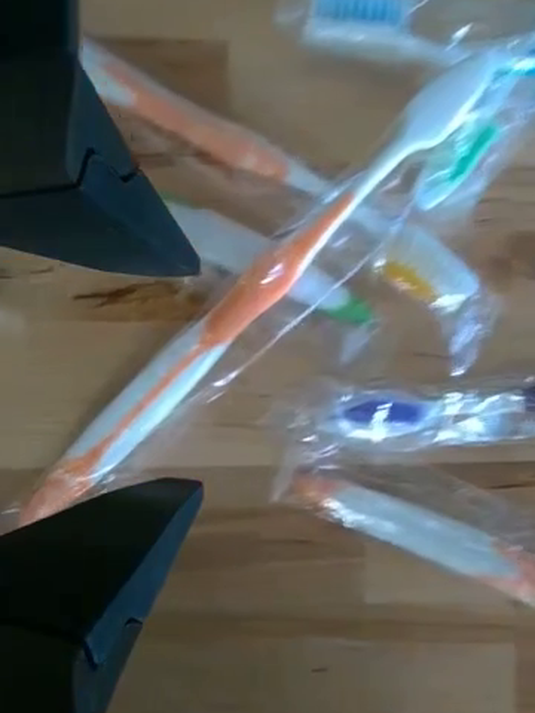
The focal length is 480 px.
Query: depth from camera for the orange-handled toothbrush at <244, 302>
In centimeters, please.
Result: 13.3 centimetres or so.
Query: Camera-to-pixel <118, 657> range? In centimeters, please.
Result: It's 6.7 centimetres away.
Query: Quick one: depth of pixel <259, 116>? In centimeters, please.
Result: It's roughly 14.0 centimetres from the lens.
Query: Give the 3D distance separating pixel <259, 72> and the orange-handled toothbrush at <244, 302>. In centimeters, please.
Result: Best guess: 7.0 centimetres.
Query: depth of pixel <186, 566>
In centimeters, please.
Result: Its depth is about 14.4 centimetres.
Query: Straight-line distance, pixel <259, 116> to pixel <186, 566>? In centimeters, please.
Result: My estimate is 13.5 centimetres.
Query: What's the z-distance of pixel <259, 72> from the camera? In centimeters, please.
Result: I'd say 14.0 centimetres.
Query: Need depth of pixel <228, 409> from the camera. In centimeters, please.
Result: Somewhere near 14.3 centimetres.
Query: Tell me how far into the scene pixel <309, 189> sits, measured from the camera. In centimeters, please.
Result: Pixel <309, 189> sits about 13.8 centimetres away.
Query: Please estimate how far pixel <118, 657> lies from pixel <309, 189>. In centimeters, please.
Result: Estimated: 11.9 centimetres.
